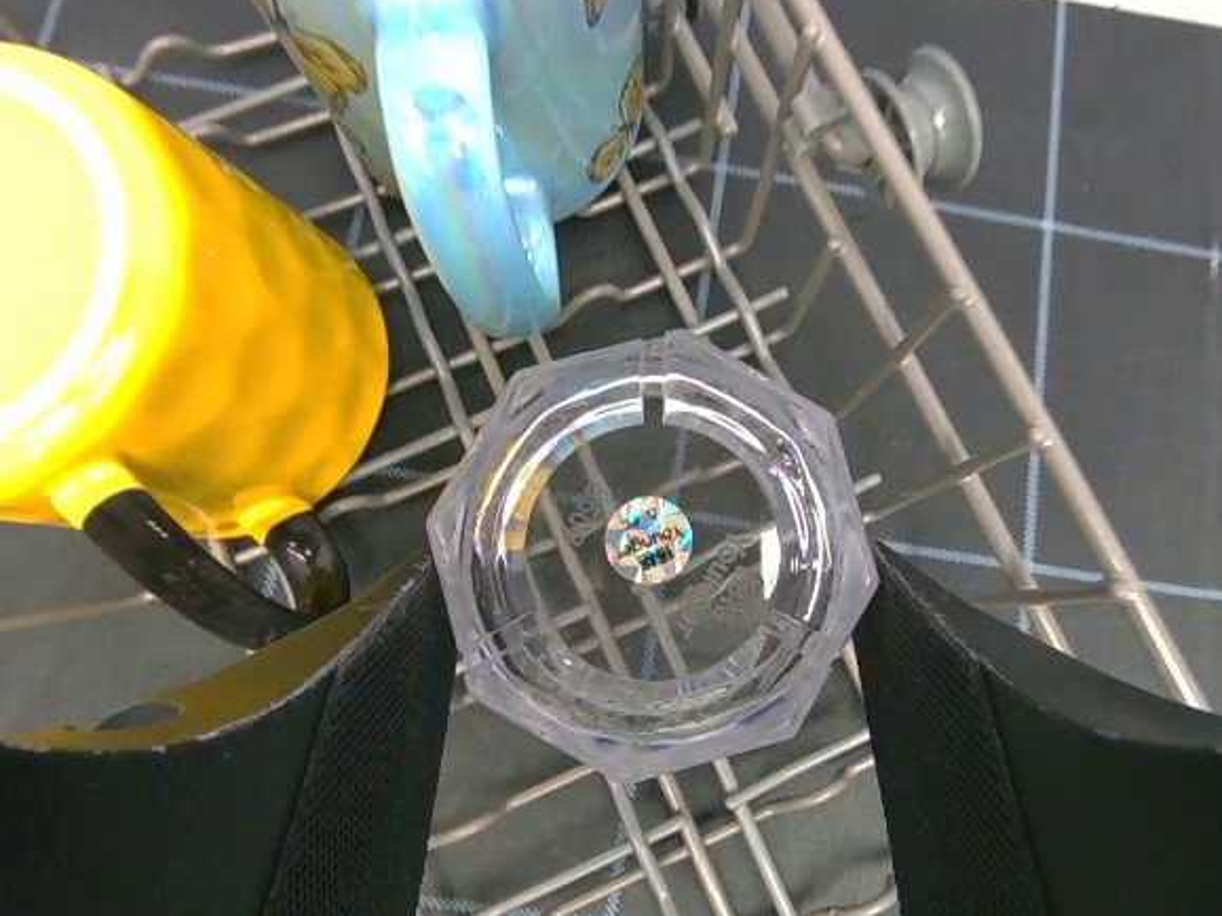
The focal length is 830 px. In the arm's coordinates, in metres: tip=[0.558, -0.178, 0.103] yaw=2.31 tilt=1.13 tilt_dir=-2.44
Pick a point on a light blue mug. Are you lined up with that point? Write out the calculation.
Light blue mug: at (480, 77)
Going straight down, the gripper lands at: (658, 568)
Gap right in the picture ≈ -0.034 m
Gap up in the picture ≈ 0.082 m
Picture right, in the arm's axes = (cos(yaw), sin(yaw)) = (cos(2.31), sin(2.31)) = (-0.674, 0.739)
Picture up, in the arm's axes = (-sin(yaw), cos(yaw)) = (-0.739, -0.674)
Move = gap right × picture right + gap up × picture up = -0.034 × (-0.674, 0.739) + 0.082 × (-0.739, -0.674) = (-0.038, -0.080) m
Goal = tip + move = (0.558, -0.178) + (-0.038, -0.080) = (0.520, -0.258) m
Distance to move = √((-0.038)² + (-0.080)²) = 0.089 m
Lined up (within 0.02 m)? 0.089 ≥ 0.02, so no
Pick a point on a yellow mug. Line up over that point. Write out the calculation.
Yellow mug: at (195, 347)
Going straight down, the gripper lands at: (658, 568)
Gap right in the picture ≈ -0.083 m
Gap up in the picture ≈ 0.038 m
Picture right, in the arm's axes = (cos(yaw), sin(yaw)) = (cos(2.31), sin(2.31)) = (-0.674, 0.739)
Picture up, in the arm's axes = (-sin(yaw), cos(yaw)) = (-0.739, -0.674)
Move = gap right × picture right + gap up × picture up = -0.083 × (-0.674, 0.739) + 0.038 × (-0.739, -0.674) = (0.028, -0.087) m
Goal = tip + move = (0.558, -0.178) + (0.028, -0.087) = (0.586, -0.265) m
Distance to move = √(0.028² + (-0.087)²) = 0.091 m
Lined up before the move (within 0.02 m)? 0.091 ≥ 0.02, so no
